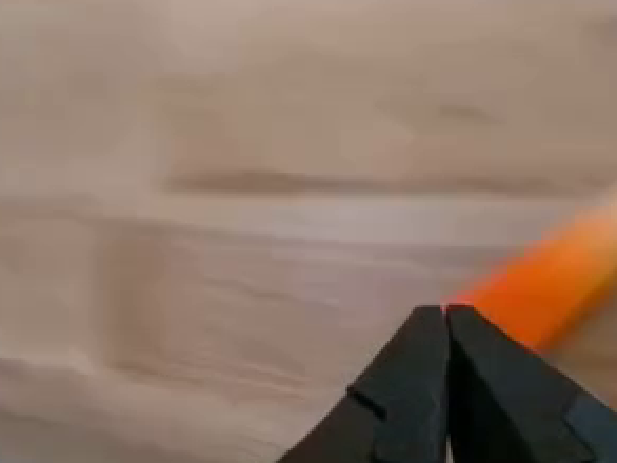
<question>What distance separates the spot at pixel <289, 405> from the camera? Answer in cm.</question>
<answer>about 14.6 centimetres</answer>
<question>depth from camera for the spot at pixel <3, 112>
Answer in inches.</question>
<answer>about 7.8 inches</answer>
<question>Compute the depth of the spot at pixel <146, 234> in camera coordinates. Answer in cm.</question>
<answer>about 16.8 centimetres</answer>
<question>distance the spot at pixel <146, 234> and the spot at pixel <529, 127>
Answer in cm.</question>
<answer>about 9.5 centimetres</answer>
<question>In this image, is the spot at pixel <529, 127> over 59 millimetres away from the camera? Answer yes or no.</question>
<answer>yes</answer>
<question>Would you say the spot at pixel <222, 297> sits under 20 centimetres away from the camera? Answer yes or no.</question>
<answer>yes</answer>
